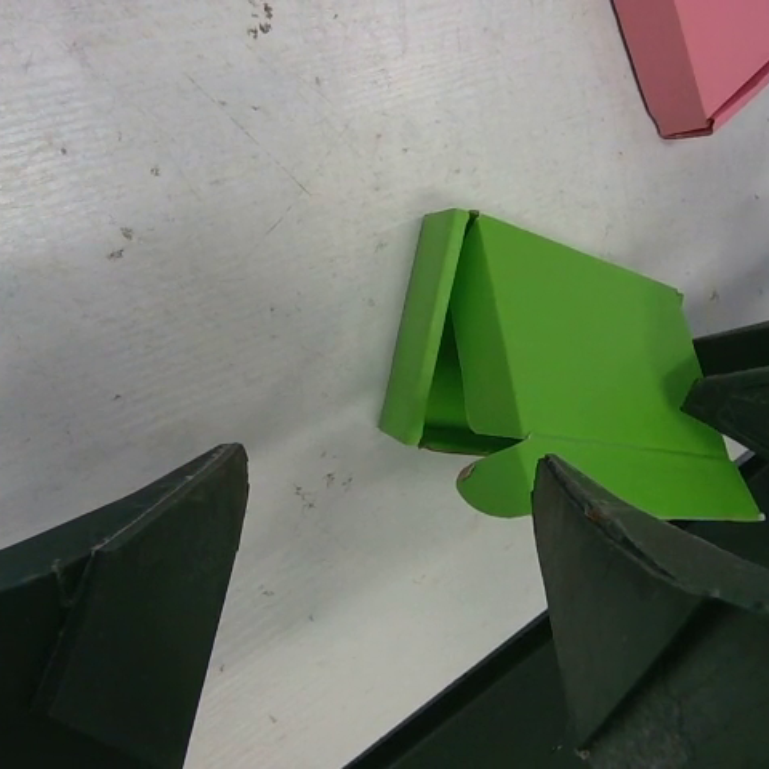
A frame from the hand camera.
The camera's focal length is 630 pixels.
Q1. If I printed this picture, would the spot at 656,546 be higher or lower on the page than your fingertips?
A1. lower

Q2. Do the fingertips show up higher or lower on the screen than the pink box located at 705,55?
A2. lower

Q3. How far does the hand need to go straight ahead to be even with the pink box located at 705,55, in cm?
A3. 19.3 centimeters

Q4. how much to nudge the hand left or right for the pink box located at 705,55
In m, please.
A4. 0.126 meters right

